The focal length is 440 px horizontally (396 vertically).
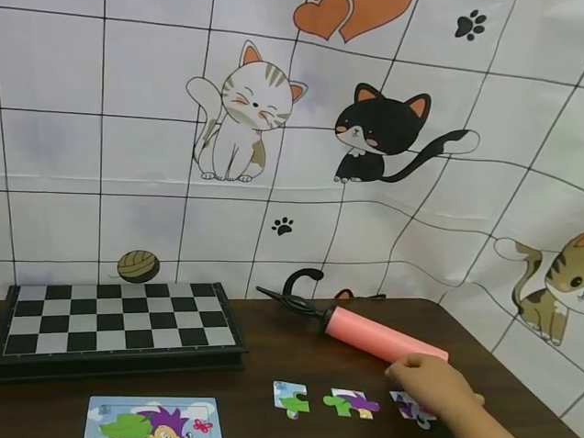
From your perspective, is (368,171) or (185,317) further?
(368,171)

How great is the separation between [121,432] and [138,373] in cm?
7.9

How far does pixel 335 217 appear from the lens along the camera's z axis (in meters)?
0.709

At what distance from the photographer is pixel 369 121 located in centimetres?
62.0

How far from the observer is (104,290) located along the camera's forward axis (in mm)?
604

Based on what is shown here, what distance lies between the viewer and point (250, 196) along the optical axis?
634 millimetres

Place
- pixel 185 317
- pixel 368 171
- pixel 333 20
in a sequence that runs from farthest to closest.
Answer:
pixel 368 171, pixel 185 317, pixel 333 20

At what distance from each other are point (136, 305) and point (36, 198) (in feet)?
0.701

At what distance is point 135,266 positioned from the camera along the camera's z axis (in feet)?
2.050

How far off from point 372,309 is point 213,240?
0.313m

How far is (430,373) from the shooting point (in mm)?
543

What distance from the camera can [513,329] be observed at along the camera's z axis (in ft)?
2.389

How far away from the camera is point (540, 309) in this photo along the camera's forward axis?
69.2 cm

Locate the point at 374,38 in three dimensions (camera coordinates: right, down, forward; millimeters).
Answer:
(92, -233, 546)

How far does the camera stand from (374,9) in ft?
1.721

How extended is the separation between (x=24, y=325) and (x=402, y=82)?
0.576 meters

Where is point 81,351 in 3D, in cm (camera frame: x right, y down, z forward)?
(-25.0, 17.7, 49.1)

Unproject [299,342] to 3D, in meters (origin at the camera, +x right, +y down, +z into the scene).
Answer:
(0.009, 0.199, 0.663)

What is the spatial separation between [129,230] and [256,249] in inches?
7.79

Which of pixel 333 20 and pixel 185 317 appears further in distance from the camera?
pixel 185 317

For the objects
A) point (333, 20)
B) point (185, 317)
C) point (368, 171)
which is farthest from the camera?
point (368, 171)

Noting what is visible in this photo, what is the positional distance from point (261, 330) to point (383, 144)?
0.339 meters

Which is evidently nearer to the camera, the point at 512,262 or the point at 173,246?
the point at 173,246
